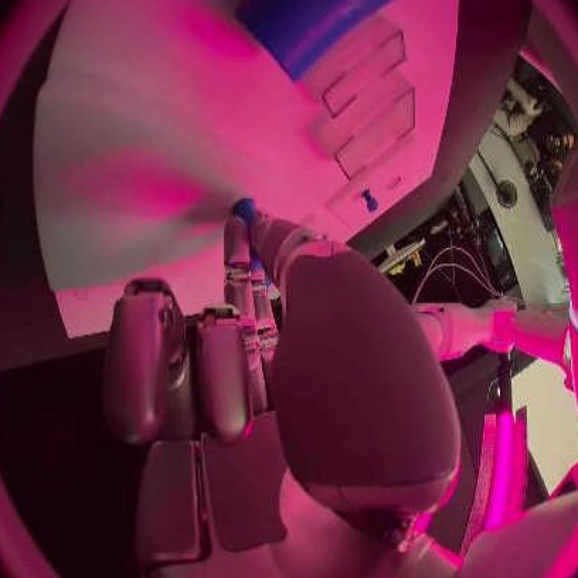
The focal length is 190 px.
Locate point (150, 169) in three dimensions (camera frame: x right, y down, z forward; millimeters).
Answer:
(-75, -52, 80)

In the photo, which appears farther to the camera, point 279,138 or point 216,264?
point 216,264

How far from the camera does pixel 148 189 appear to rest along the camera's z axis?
8.8cm

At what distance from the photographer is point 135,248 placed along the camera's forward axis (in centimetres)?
11.4

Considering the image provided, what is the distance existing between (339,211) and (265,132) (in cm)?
14.7

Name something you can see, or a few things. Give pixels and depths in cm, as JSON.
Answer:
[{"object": "board", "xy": [149, 143], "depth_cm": 7.0}]

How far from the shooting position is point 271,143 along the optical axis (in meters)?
0.109

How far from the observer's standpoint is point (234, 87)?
2.79 inches

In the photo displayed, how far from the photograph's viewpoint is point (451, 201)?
0.487 m

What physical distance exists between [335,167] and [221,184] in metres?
0.098

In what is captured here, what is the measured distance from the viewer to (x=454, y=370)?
2.129 meters

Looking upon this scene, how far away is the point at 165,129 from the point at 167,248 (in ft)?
0.275

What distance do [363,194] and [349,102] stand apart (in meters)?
0.126

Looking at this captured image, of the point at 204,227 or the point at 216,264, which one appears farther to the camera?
the point at 216,264

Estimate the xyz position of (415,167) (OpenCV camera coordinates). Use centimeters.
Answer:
(17.5, -13.8, 21.1)

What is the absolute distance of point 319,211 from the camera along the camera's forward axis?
20.6 cm

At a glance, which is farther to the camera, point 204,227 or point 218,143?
point 204,227

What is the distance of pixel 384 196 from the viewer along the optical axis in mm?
242
